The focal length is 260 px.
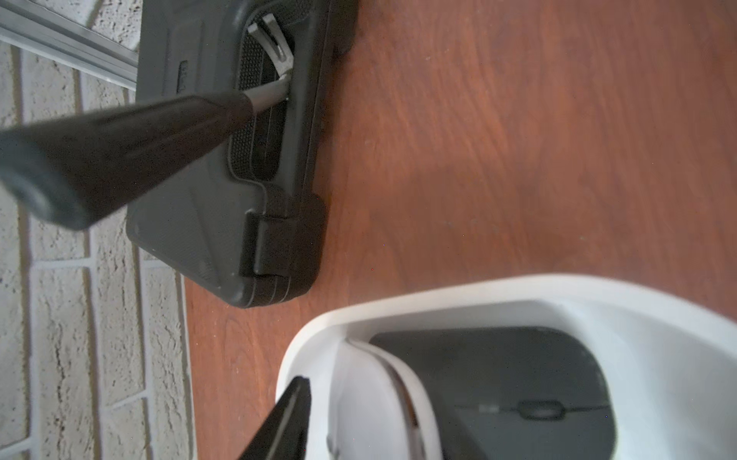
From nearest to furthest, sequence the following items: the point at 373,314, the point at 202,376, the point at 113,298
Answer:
the point at 373,314
the point at 202,376
the point at 113,298

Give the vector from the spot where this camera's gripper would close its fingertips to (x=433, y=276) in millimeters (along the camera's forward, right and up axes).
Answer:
(57, 42, 29)

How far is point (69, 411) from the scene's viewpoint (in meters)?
0.277

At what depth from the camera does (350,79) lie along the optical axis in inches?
7.26

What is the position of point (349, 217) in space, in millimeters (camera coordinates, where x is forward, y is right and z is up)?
(184, -10, 13)

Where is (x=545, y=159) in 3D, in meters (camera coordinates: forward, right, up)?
(0.124, 0.088, 0.035)

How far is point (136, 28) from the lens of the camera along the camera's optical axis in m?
0.341

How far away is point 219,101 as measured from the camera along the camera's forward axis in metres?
0.095

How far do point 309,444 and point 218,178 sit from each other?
0.494 feet

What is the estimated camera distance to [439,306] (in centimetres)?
8.7

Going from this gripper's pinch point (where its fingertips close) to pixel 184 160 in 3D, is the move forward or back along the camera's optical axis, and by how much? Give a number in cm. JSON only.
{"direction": "back", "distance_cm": 1.7}

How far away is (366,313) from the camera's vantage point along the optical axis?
10.2 cm

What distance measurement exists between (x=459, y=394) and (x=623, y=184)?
0.111 metres

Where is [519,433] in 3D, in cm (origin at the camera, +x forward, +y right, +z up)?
(10.7, 6.5, -7.7)

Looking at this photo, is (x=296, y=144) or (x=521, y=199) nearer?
(x=521, y=199)

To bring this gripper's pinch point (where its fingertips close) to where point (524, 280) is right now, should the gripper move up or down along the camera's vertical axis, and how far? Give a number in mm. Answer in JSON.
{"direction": "up", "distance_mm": 39}

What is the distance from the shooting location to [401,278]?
0.534 feet

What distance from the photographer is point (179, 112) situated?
3.06 inches

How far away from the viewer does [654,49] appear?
10.5 centimetres

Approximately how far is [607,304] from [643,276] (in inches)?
2.65

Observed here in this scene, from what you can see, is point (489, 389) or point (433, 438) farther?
point (489, 389)

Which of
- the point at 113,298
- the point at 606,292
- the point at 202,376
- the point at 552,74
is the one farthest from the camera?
the point at 113,298

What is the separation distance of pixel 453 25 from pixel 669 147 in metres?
0.115

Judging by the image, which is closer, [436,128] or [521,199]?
[521,199]

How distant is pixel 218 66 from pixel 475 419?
0.228 m

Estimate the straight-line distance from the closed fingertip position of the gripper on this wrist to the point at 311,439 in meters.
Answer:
0.067
